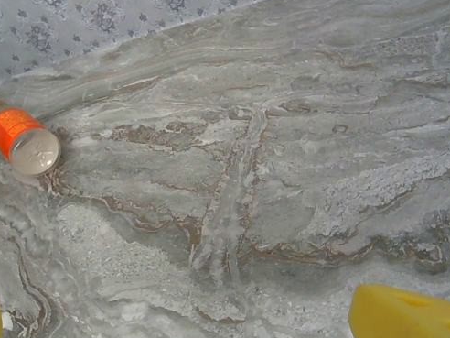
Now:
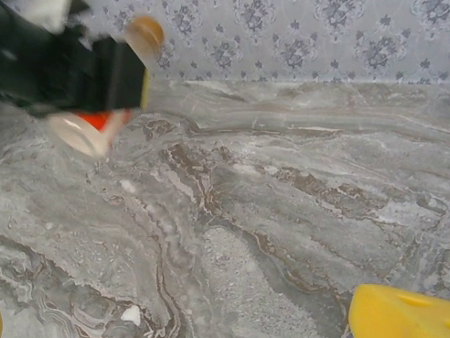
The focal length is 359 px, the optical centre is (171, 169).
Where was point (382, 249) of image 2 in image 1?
[209, 168]
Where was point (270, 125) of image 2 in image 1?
[98, 93]
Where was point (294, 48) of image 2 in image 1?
[100, 12]
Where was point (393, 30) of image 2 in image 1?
out of view
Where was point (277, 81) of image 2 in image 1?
[100, 49]
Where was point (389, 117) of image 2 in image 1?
[196, 51]
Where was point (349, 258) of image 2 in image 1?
[185, 186]
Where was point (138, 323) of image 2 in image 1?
[11, 327]
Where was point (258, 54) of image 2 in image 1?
[71, 28]
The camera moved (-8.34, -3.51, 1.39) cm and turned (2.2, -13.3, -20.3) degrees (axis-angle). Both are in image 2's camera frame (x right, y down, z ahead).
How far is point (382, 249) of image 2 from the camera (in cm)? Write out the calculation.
Same point in image 1: (209, 168)
Lens distortion: small
With the camera's turn undone = (209, 168) rotated by (-2.2, 13.3, 20.3) degrees = (291, 211)
Shift in x = 291 − 382 = -91 px
Pixels from centre = 291 − 171 = 120 px
Depth = (focal length × move right − pixels from centre × move ahead) / shift = (359 × (-8.34) − 120 × 1.39) / (-91) = (-2994.06 − 166.8) / (-91) = -3160.86 / (-91) = 34.7 cm
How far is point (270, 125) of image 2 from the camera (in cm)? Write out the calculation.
Same point in image 1: (98, 93)
Lens distortion: small
With the camera's turn undone = (98, 93) rotated by (-2.2, 13.3, 20.3) degrees = (209, 102)
Shift in x = 209 − 270 = -61 px
Pixels from centre = 209 − 171 = 38 px
Depth = (focal length × move right − pixels from centre × move ahead) / shift = (359 × (-8.34) − 38 × 1.39) / (-61) = (-2994.06 − 52.82) / (-61) = -3046.88 / (-61) = 49.9 cm
